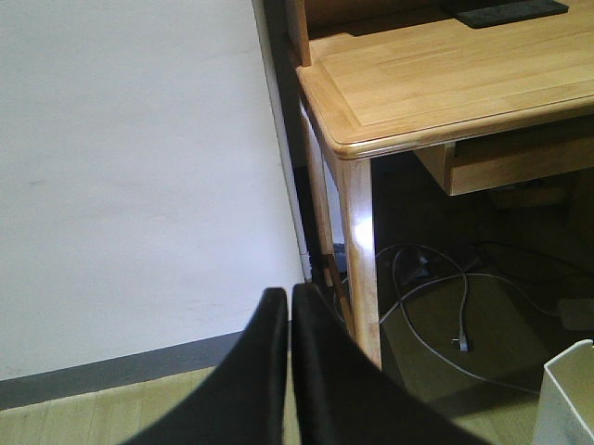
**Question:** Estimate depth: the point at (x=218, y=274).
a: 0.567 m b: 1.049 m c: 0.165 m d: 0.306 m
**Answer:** b

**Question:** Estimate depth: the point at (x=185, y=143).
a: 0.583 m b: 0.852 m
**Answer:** b

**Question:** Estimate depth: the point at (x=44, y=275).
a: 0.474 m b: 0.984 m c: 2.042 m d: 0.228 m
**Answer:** b

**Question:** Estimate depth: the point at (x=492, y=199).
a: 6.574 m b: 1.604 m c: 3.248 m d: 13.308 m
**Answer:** b

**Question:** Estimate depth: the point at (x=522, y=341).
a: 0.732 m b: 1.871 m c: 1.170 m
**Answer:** c

